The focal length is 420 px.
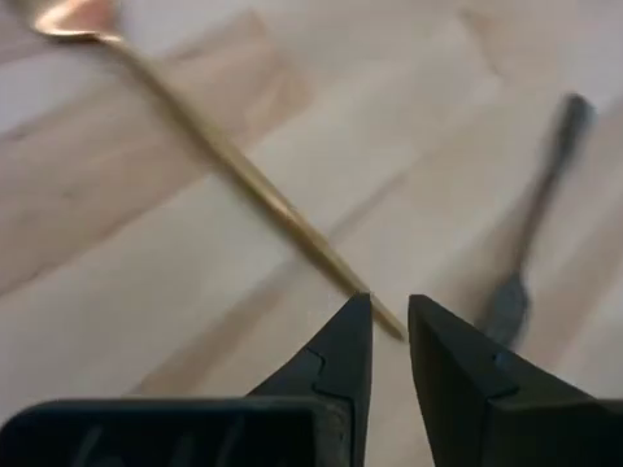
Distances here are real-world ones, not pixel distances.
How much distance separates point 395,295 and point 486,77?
118 mm

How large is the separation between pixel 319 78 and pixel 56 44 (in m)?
0.090

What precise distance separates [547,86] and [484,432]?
0.703ft

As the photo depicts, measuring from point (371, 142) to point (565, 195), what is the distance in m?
0.116

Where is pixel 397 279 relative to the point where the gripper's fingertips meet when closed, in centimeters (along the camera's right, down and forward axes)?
(1.6, -0.1, 6.8)

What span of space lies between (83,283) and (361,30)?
14.6 cm

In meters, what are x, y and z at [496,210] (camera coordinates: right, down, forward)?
(0.090, -0.011, 0.196)

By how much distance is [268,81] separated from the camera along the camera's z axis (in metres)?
0.166

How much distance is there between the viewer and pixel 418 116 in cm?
18.6

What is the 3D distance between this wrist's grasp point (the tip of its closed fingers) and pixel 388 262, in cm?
6.9

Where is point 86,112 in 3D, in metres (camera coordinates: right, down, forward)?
(-0.073, -0.040, 0.145)

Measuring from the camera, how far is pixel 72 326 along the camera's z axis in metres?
0.139

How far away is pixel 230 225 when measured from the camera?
6.17 inches

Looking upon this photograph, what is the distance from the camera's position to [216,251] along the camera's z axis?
0.507 feet

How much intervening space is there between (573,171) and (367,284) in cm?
13.7

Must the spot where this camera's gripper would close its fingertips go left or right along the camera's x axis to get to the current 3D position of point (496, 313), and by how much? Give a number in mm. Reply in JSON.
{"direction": "right", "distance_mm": 60}

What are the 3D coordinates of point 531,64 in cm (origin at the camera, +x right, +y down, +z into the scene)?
(11.6, -9.0, 21.2)

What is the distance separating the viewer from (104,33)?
14.9 centimetres

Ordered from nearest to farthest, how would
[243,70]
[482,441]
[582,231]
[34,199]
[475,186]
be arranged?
[482,441] < [34,199] < [243,70] < [475,186] < [582,231]

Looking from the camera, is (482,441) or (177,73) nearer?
(482,441)

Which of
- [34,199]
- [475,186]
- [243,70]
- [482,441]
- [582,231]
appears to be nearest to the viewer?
[482,441]

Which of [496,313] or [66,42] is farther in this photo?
[496,313]

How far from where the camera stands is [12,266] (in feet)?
0.445

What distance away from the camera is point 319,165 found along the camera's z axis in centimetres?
17.0

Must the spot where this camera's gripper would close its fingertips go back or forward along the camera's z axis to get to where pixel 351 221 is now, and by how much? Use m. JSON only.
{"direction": "forward", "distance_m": 0.064}

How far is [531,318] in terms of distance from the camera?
7.77 inches
